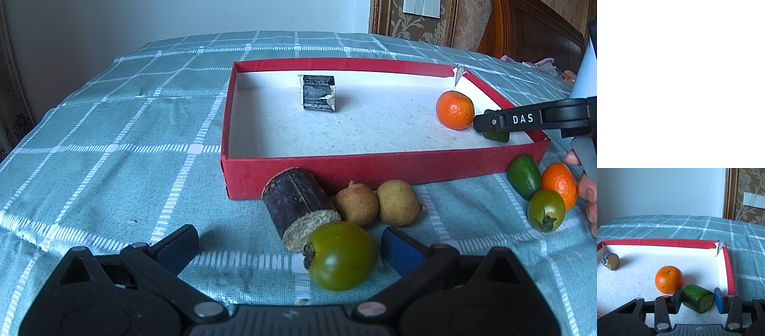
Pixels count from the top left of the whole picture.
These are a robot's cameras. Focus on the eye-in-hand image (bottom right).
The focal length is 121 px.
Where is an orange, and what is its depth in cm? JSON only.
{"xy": [669, 279], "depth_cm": 15.6}
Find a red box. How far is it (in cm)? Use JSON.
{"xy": [729, 267], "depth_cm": 17.9}
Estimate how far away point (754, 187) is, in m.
0.598
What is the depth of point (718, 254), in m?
0.250
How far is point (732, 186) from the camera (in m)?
0.592
